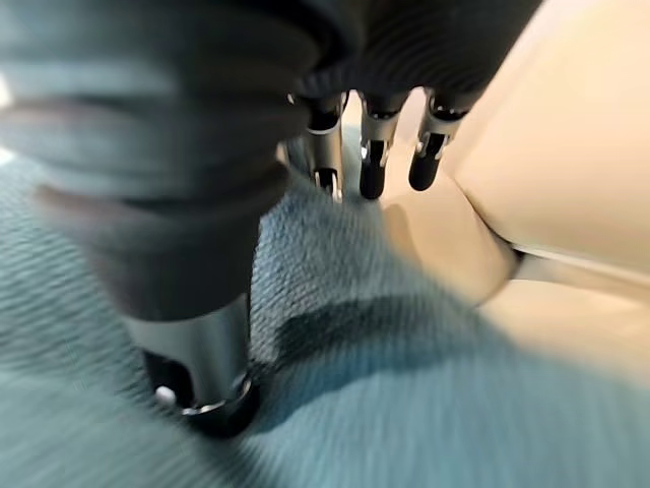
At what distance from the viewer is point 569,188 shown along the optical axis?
0.845 feet

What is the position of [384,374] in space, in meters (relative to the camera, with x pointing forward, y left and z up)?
(0.086, -0.019, -0.030)

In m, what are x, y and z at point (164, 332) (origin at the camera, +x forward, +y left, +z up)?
(0.068, 0.031, -0.015)

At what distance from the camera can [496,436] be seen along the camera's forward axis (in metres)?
0.071

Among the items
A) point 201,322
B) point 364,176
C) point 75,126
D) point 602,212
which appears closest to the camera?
point 75,126

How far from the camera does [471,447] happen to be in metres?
0.071

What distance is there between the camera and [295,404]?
9.0 centimetres

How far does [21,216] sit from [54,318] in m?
0.032

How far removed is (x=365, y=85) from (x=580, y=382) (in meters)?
0.083

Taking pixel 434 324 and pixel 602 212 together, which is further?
pixel 602 212

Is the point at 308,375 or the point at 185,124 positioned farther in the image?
the point at 308,375

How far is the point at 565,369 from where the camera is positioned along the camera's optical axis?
68mm

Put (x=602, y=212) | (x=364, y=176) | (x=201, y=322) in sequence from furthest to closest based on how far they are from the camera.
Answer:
(x=602, y=212) > (x=364, y=176) > (x=201, y=322)

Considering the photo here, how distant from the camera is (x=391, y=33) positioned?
0.223 feet

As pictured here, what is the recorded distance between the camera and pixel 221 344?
75mm

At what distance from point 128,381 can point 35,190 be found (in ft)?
0.200

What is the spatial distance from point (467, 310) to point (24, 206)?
0.136 meters

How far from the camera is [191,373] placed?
7.7cm

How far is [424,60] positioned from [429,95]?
0.115ft

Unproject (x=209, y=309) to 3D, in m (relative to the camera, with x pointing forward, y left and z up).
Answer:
(0.067, 0.021, -0.010)

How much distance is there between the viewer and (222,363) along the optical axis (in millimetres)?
79

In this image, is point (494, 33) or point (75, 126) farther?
point (494, 33)

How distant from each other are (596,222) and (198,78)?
12.04 inches
